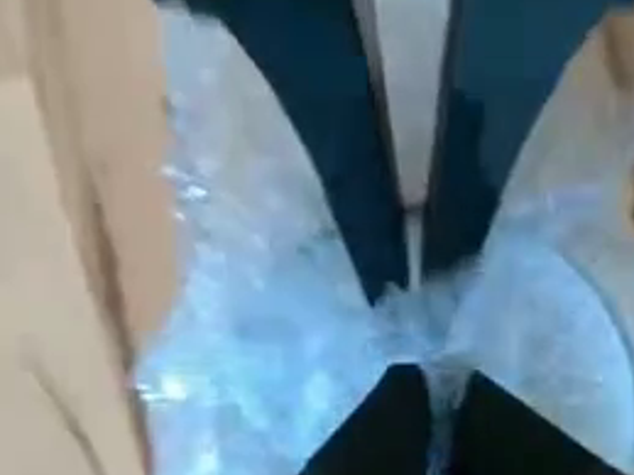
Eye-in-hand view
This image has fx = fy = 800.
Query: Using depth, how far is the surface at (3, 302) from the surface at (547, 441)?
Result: About 237 mm.
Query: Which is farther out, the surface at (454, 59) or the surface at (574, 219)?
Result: It would be the surface at (574, 219).
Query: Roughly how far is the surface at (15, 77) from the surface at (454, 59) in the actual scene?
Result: The distance is about 191 mm.
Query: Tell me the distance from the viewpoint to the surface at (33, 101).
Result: The camera is 275 mm from the surface at (33, 101).
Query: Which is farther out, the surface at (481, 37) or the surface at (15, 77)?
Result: Farther: the surface at (15, 77)
